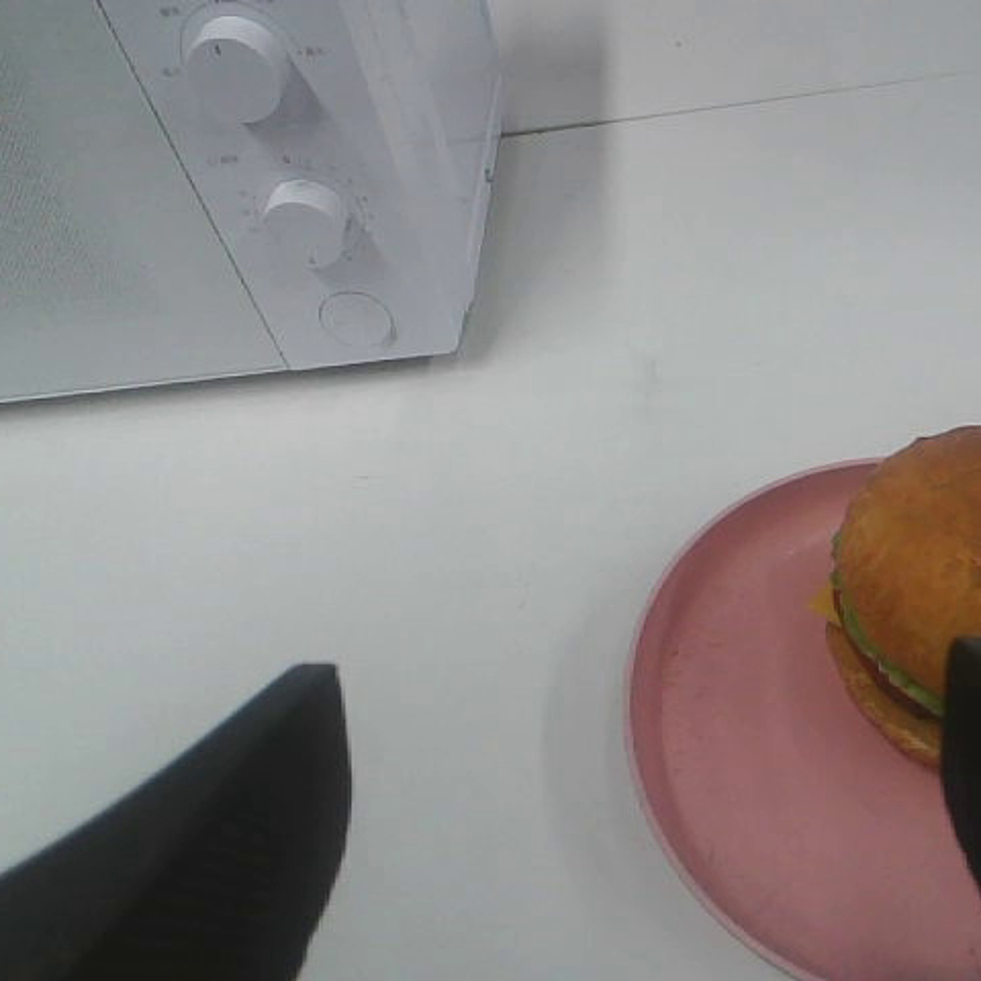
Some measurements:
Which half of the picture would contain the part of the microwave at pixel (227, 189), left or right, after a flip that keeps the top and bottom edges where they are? Right
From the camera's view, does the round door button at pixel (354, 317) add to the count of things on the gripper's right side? No
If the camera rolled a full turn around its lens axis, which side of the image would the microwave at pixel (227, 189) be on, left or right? Left
